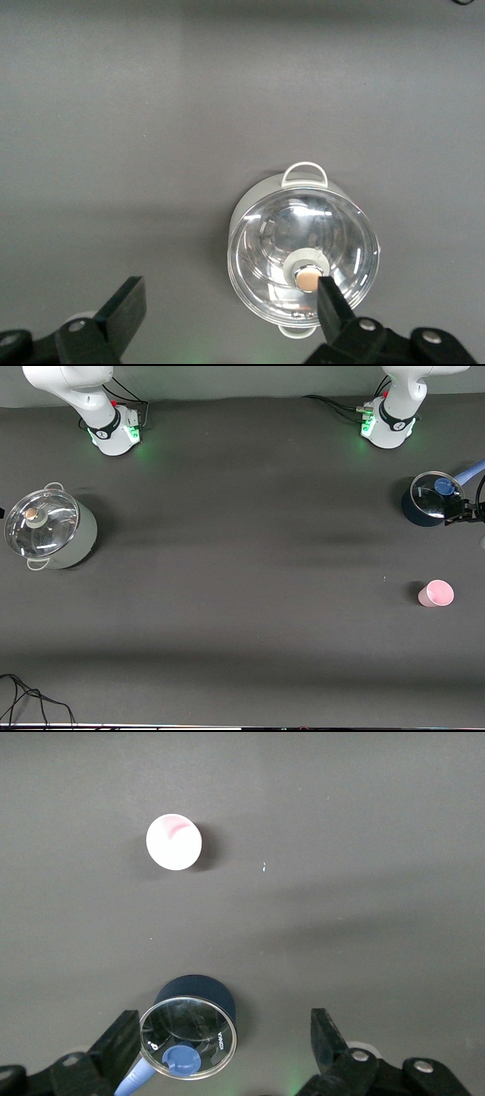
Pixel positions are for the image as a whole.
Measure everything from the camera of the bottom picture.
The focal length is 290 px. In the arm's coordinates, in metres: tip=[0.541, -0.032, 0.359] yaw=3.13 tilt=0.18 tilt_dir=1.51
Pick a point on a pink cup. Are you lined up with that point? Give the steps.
Pink cup: at (175, 841)
Spot straight below the gripper: (240, 898)
Error right in the picture ≈ -0.100 m
Error up in the picture ≈ 0.098 m
Picture right, in the arm's axes = (cos(yaw), sin(yaw)) = (cos(3.13), sin(3.13)) = (-1.000, 0.012)
Picture up, in the arm's axes = (-sin(yaw), cos(yaw)) = (-0.012, -1.000)
Move = error right · picture right + error up · picture up = -0.100 · (-1.000, 0.012) + 0.098 · (-0.012, -1.000) = (0.099, -0.099) m
Target = tip + move = (0.541, -0.032) + (0.099, -0.099) = (0.640, -0.131) m
Length of the move = √(0.099² + (-0.099)²) = 0.140 m
Lined up (within 0.02 m)? 0.140 ≥ 0.02, so no
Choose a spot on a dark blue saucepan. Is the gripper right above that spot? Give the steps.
Dark blue saucepan: at (198, 989)
Spot straight below the gripper: (240, 898)
Error right in the picture ≈ -0.075 m
Error up in the picture ≈ -0.149 m
Picture right, in the arm's axes = (cos(yaw), sin(yaw)) = (cos(3.13), sin(3.13)) = (-1.000, 0.012)
Picture up, in the arm's axes = (-sin(yaw), cos(yaw)) = (-0.012, -1.000)
Move = error right · picture right + error up · picture up = -0.075 · (-1.000, 0.012) + (-0.149) · (-0.012, -1.000) = (0.077, 0.148) m
Target = tip + move = (0.541, -0.032) + (0.077, 0.148) = (0.618, 0.116) m
Length of the move = √(0.077² + 0.148²) = 0.167 m
Lined up (within 0.02 m)? 0.167 ≥ 0.02, so no
